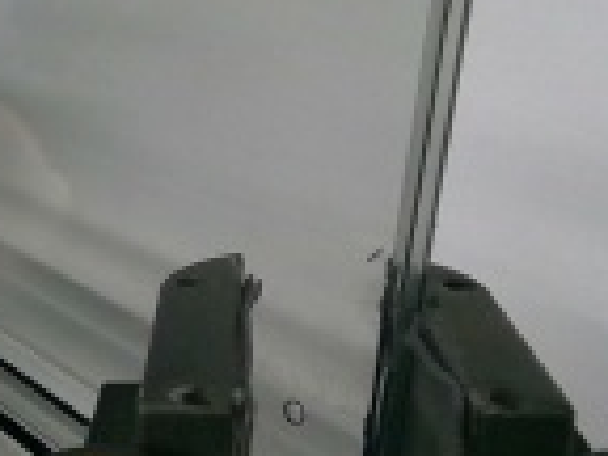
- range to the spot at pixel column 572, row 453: 7.5 centimeters
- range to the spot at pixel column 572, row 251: 17.1 centimeters
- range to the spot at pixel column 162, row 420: 7.0 centimeters
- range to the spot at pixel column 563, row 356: 16.0 centimeters
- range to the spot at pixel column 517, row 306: 16.9 centimeters
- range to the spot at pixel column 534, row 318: 16.6 centimeters
